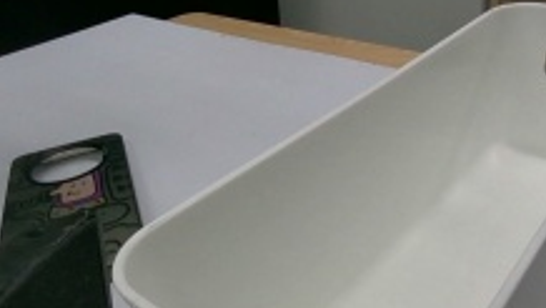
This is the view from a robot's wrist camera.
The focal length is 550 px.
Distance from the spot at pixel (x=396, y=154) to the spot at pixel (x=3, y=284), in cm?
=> 21.0 centimetres
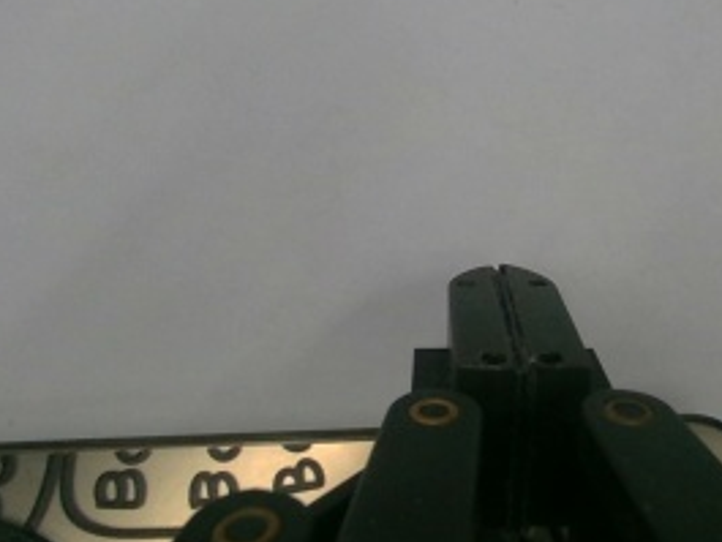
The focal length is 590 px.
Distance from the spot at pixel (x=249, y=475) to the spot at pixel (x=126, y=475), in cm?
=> 1.9 centimetres
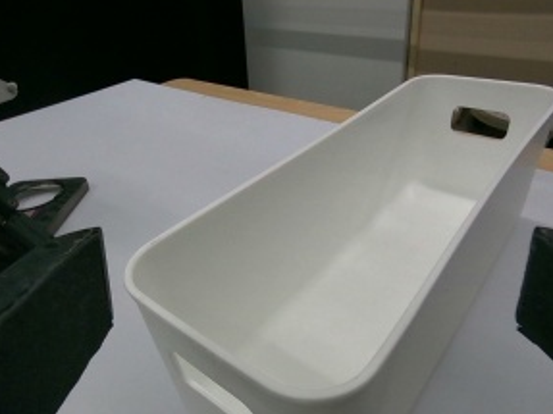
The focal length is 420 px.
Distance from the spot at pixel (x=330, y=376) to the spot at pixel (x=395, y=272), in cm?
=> 9.0 centimetres
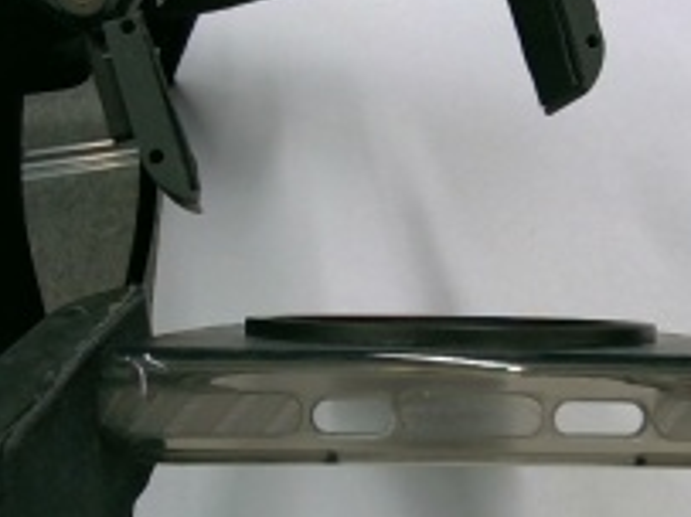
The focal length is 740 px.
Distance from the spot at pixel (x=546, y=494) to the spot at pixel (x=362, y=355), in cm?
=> 15.6 centimetres
